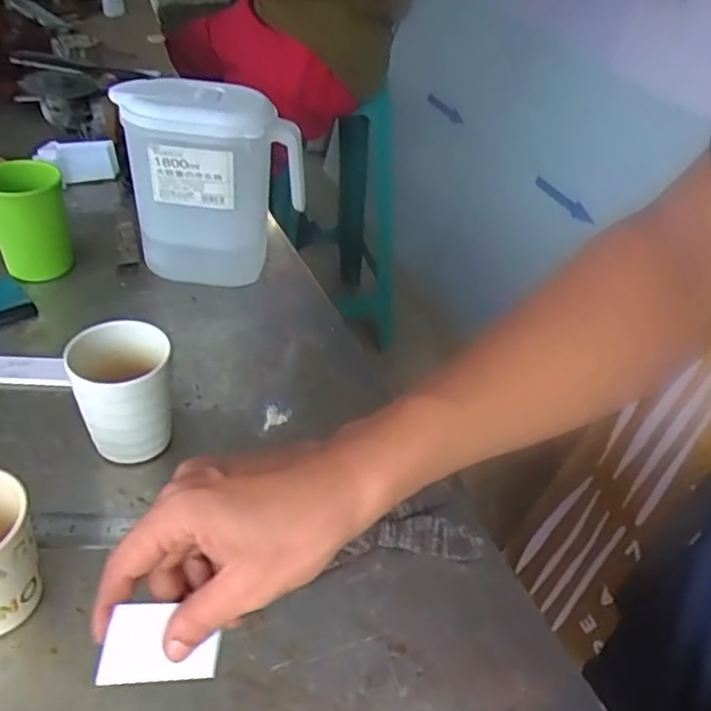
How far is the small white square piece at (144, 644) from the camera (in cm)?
33.5
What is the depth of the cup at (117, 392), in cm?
51.5
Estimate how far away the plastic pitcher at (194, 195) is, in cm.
71.1
